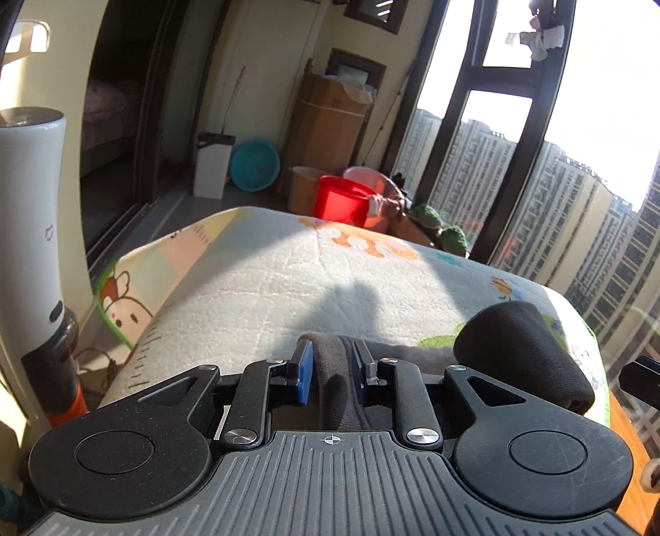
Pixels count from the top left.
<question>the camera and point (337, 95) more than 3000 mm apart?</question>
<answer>nope</answer>
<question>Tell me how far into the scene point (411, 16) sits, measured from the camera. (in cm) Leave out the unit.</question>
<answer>168.9</answer>
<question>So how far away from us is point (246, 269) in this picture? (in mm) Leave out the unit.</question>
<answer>271</answer>
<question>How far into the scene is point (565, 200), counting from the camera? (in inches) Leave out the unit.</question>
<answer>34.9</answer>
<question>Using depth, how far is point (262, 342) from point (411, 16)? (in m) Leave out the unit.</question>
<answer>2.572</answer>
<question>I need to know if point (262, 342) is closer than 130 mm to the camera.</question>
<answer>nope</answer>
